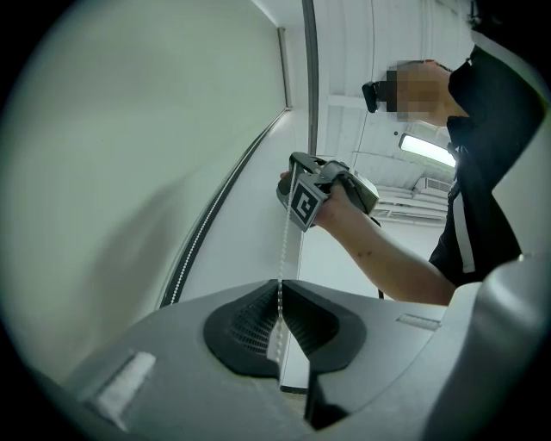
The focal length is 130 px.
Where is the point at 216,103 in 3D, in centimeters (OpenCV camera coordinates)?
(-16.4, -31.8, 27.6)

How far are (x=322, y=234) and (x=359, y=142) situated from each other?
1.334 meters

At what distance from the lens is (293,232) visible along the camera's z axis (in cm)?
26.8

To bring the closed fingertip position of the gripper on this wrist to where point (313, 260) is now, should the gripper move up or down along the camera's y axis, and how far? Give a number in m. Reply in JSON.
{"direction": "down", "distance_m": 0.513}

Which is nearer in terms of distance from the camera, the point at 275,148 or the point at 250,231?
the point at 250,231

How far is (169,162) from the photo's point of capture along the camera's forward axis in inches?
7.96

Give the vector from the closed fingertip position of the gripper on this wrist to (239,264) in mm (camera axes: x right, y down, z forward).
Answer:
(-78, 41, 135)

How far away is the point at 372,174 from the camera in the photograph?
5.168ft

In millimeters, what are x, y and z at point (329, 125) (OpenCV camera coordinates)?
(628, -1073, 1262)

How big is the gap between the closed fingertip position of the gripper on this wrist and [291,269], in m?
0.122

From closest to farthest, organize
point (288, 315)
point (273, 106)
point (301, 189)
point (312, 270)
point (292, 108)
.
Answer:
point (288, 315), point (301, 189), point (273, 106), point (292, 108), point (312, 270)

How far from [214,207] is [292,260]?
23.7cm

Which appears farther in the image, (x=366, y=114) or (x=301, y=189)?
(x=366, y=114)

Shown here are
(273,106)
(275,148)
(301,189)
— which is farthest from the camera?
(273,106)

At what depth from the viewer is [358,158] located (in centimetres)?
146.9

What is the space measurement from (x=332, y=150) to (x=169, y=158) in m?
1.774

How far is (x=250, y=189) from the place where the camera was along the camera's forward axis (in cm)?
37.4

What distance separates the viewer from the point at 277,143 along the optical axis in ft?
1.799

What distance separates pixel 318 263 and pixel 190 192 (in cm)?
166.8

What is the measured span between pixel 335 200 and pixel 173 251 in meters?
0.319

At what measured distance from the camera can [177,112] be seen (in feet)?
0.601

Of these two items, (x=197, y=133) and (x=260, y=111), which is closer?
(x=197, y=133)

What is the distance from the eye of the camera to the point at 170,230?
22.2 centimetres

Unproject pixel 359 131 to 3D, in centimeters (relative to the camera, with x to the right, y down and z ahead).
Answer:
(99.4, -102.0, 121.2)

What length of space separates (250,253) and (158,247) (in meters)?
0.185

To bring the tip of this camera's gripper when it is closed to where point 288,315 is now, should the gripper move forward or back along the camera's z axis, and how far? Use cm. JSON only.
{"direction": "back", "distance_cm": 2.0}

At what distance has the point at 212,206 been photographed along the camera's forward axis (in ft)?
1.037
